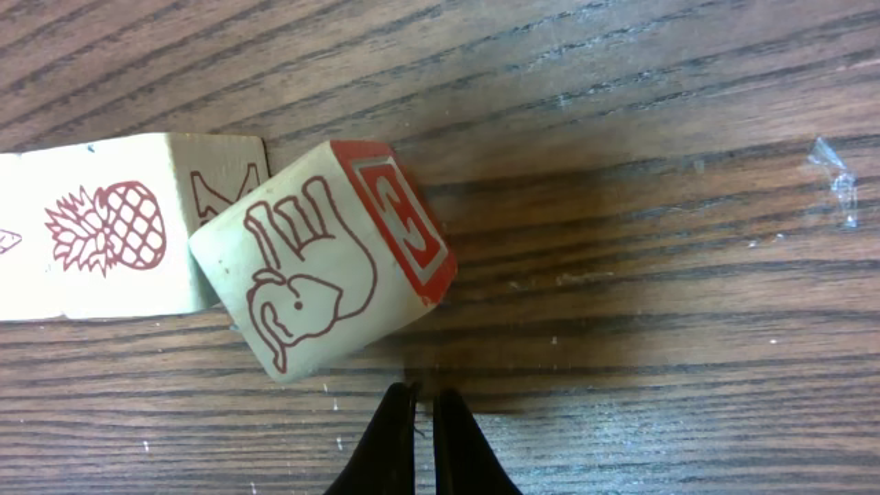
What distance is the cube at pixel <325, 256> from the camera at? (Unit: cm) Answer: about 6.7 centimeters
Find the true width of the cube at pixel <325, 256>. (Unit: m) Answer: about 0.038 meters
